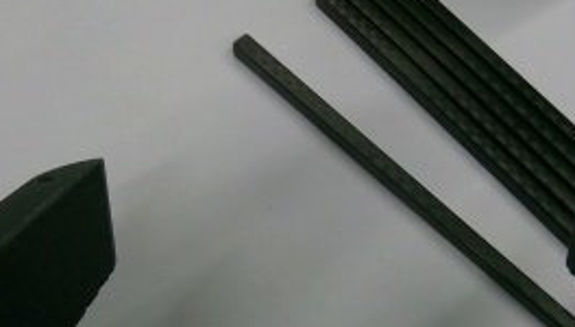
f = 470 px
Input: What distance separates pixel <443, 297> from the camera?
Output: 0.116 meters
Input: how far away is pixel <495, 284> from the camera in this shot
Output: 0.118 meters
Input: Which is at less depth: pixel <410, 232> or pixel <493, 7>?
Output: pixel <410, 232>
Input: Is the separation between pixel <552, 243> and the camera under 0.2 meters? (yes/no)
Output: yes
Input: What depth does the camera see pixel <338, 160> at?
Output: 0.131 meters
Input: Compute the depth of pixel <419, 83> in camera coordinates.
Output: 0.137 meters
